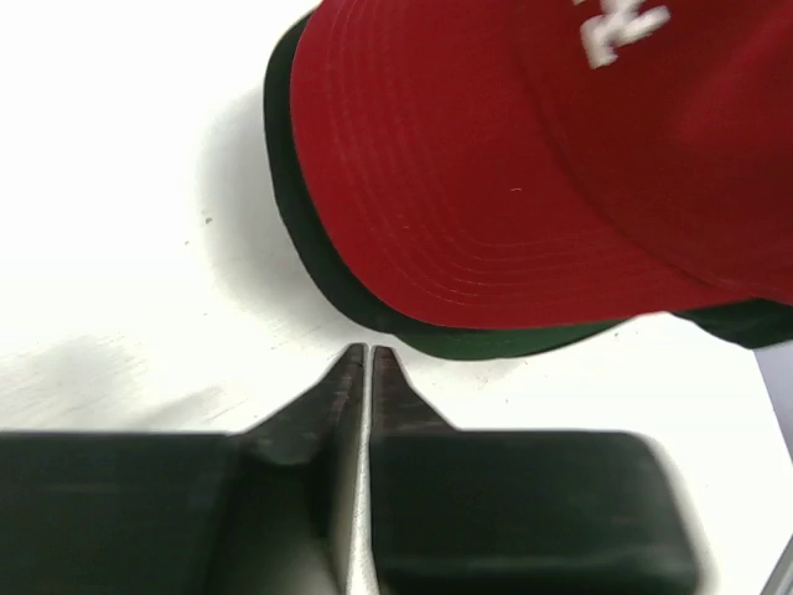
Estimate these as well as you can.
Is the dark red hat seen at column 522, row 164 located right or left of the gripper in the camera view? right
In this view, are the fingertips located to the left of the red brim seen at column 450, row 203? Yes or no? yes
